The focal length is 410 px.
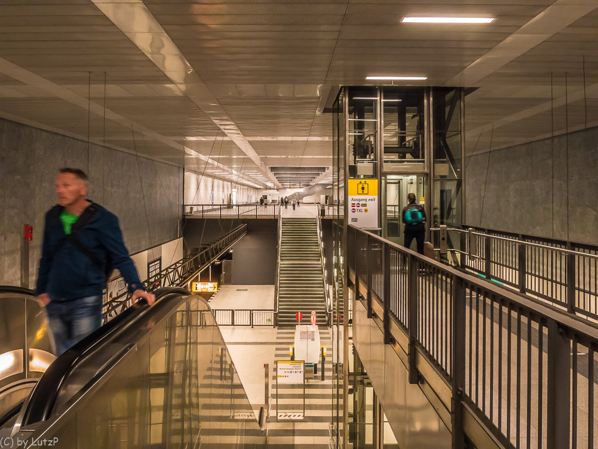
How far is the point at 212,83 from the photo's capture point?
23.2 ft

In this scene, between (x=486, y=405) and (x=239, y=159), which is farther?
(x=239, y=159)

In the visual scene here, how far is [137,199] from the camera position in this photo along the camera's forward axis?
16.7m

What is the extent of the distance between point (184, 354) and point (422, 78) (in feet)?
19.2

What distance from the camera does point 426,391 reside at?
3.33m

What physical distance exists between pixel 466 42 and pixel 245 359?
13.7 meters

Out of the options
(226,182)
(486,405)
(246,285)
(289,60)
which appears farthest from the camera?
(226,182)

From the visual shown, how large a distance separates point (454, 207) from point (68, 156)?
34.2 feet

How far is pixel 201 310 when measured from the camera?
12.7ft

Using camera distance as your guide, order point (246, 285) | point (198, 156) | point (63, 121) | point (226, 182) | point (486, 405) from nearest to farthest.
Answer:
point (486, 405) < point (63, 121) < point (198, 156) < point (246, 285) < point (226, 182)

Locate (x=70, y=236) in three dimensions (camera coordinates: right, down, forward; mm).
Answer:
(-1310, 69, 2324)

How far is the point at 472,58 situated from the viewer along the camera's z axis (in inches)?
232

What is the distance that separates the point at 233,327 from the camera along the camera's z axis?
19031mm

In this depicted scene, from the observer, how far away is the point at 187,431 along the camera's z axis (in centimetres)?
314

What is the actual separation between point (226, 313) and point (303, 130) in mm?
11574

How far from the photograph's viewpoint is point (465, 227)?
7805 mm

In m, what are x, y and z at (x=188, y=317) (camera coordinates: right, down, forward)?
(-0.91, 0.76, 3.33)

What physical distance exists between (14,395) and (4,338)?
0.56 metres

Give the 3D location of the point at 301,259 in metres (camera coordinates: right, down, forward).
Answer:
(0.12, 2.02, 23.17)

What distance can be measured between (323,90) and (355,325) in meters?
4.35

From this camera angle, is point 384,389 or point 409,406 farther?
point 384,389

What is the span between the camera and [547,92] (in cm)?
774
